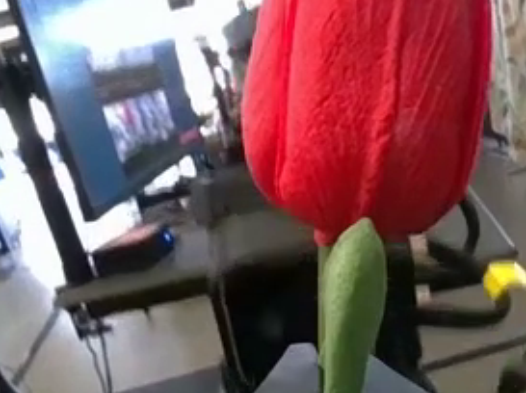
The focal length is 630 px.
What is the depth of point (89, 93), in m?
0.999
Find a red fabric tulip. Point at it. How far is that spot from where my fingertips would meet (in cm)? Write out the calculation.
Where the fingertips would meet: pixel (330, 385), depth ≈ 11.0 cm
Red fabric tulip: pixel (368, 74), depth ≈ 8.7 cm
Forward = object depth − fingertip depth = 8.7 − 11.0 = -2.3 cm
Right of the fingertips ≈ 0.3 cm
Down from the fingertips ≈ -4.7 cm
Straight-line distance = √(forward² + right² + down²) = √((-2.3)² + 0.3² + (-4.7)²) = 5.2 cm
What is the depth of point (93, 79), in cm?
102.2
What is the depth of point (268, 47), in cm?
9.5
